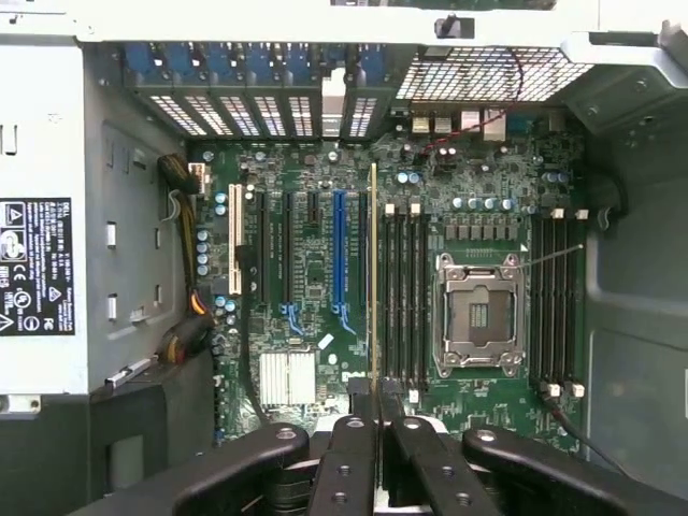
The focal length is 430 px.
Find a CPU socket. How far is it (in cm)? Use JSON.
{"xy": [478, 300], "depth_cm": 34.8}
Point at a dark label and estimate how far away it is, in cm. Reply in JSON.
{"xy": [37, 266], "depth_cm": 19.5}
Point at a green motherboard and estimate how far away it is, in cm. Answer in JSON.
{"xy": [469, 204], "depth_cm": 34.1}
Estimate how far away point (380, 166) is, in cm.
34.6
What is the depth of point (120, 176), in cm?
23.2
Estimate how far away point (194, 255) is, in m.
0.335
